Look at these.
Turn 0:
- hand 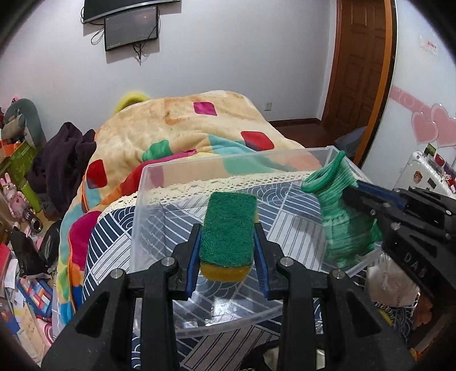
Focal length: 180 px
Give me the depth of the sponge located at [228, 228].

Looking through the camera, the sponge located at [228, 228] is about 107 millimeters away.

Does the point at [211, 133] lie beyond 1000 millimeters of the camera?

no

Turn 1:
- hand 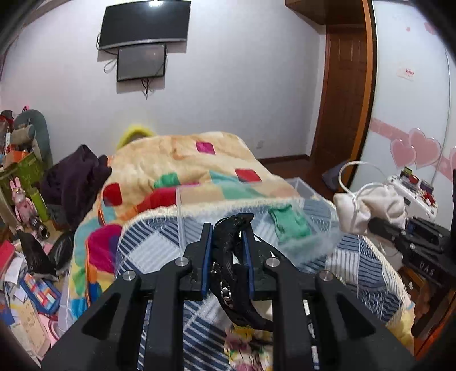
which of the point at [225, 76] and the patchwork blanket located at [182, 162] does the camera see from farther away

Of the point at [225, 76] and the patchwork blanket located at [182, 162], the one farther from the camera is the point at [225, 76].

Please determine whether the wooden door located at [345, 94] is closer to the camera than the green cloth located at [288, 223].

no

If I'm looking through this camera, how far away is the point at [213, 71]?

The distance between the camera and the point at [213, 71] comes out to 1322 millimeters.

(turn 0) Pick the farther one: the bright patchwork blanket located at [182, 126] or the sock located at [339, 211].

Between the bright patchwork blanket located at [182, 126] and the sock located at [339, 211], the more distant from the lens is the bright patchwork blanket.

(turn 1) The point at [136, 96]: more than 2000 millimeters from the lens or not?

no

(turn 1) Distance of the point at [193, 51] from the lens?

The point at [193, 51] sits 1151 millimeters from the camera.

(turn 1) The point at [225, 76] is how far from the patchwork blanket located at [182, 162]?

Measured in 3D, the distance from the patchwork blanket located at [182, 162] to the point at [225, 76] is 1159 millimeters.

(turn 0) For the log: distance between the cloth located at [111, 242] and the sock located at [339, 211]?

The distance of the cloth located at [111, 242] from the sock located at [339, 211] is about 261 millimeters.

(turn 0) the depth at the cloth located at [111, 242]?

In camera coordinates, the cloth located at [111, 242] has a depth of 174 millimeters.

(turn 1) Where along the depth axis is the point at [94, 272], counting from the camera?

The point at [94, 272] appears at a camera distance of 302 millimeters.

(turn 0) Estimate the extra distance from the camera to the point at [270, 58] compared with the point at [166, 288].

The point at [270, 58] is farther from the camera than the point at [166, 288] by 1246 millimeters.

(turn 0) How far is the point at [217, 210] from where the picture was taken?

In camera coordinates, the point at [217, 210] has a depth of 118 millimeters.

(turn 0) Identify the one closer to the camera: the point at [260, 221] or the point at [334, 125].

Of the two, the point at [260, 221] and the point at [334, 125], the one nearest the camera is the point at [260, 221].

